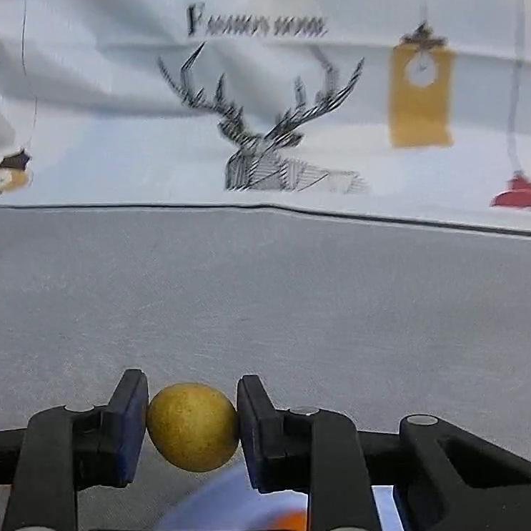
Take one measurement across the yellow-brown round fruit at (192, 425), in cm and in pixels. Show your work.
True size ~ 2.2 cm
Edges: (192, 383), (192, 471)
Size in the image = 471 - 383 = 88 px
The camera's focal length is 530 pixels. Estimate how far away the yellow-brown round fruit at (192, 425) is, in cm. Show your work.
Distance = focal length * true size / size in the image = 530 * 2.2 / 88 = 13.2 cm
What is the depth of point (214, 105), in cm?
49.8
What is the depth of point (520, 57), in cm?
41.6
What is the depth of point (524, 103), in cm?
43.7
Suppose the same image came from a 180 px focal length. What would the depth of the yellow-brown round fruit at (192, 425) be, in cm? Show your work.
Distance = focal length * true size / size in the image = 180 * 2.2 / 88 = 4.5 cm
